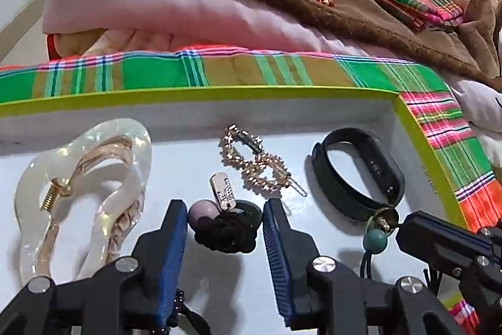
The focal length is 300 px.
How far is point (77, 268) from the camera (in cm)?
12.1
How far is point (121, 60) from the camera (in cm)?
20.0
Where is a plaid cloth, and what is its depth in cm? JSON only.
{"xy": [417, 0], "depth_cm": 45.0}
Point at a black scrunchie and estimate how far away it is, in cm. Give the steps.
Location: (231, 232)
Edges: (199, 218), (256, 231)
Apparent span = √((256 - 199)² + (231 - 218)²) = 58 px
Actual span ≈ 2.3 cm
Depth = focal length · actual span / apparent span = 300 · 2.3 / 58 = 11.9 cm
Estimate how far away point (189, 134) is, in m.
0.176
